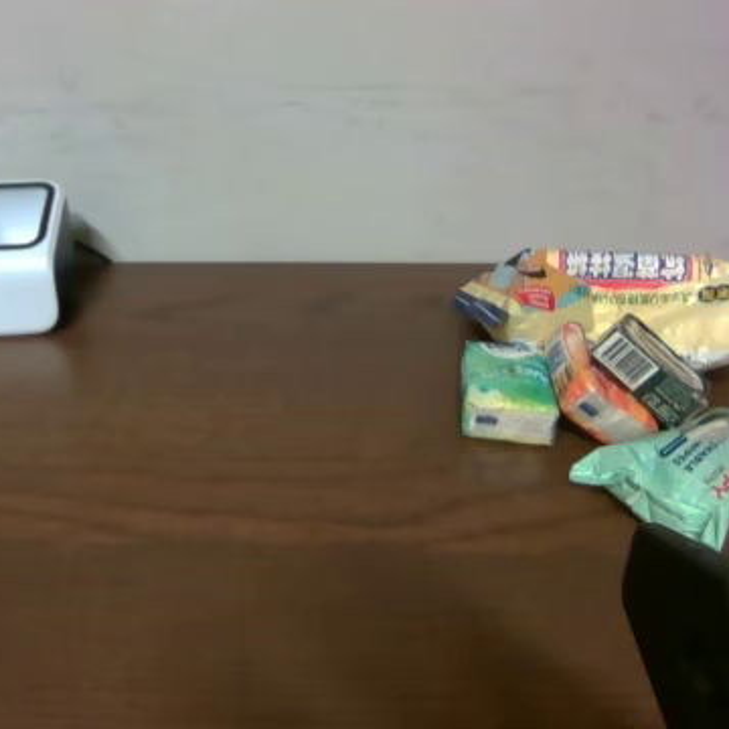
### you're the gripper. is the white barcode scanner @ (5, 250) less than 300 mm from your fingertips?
nope

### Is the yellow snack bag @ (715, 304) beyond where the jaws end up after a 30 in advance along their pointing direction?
nope

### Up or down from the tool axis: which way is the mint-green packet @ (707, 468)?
down

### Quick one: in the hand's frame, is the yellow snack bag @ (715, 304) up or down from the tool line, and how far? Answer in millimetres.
down by 65 mm

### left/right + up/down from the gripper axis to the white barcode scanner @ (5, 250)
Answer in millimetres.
left by 197 mm, down by 53 mm

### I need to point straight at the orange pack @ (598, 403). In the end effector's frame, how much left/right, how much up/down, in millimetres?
right by 182 mm, down by 103 mm

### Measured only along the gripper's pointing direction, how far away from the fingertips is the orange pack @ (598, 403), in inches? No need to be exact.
10 in

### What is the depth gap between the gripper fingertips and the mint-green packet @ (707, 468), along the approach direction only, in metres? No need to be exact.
0.19 m

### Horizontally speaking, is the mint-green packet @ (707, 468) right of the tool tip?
yep

